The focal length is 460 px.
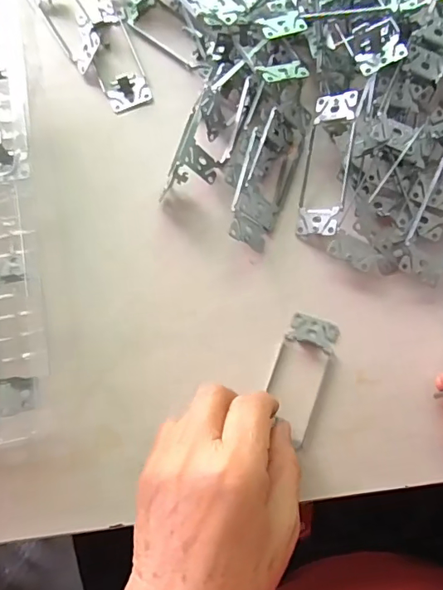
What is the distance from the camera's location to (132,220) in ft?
1.198

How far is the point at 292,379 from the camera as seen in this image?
0.320m

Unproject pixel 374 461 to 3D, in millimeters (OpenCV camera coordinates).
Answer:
(103, 112, 302)

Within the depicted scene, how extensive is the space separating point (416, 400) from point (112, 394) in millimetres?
210

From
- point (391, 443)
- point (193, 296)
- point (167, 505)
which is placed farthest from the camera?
point (193, 296)

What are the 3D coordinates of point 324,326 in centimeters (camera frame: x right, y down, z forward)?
(7.4, 2.3, 32.8)

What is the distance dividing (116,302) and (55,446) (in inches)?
4.16

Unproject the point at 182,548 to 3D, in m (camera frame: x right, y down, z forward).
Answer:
(-0.018, 0.122, 0.218)

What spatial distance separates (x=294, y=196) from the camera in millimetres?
362

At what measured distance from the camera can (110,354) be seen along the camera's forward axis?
0.328 metres

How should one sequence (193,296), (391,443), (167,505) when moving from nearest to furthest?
(167,505)
(391,443)
(193,296)

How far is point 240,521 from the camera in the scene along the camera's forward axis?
0.707 ft

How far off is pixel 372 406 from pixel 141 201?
0.759 feet

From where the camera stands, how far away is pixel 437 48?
1.132 feet

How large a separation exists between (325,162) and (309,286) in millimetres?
106

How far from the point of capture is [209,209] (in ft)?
1.194

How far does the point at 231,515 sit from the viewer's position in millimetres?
216

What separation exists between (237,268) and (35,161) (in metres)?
0.173

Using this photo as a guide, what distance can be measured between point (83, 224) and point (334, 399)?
22.3 cm

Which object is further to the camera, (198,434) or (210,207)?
(210,207)

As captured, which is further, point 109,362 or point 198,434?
point 109,362

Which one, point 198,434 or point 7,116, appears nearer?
point 198,434

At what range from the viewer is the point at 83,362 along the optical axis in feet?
1.059
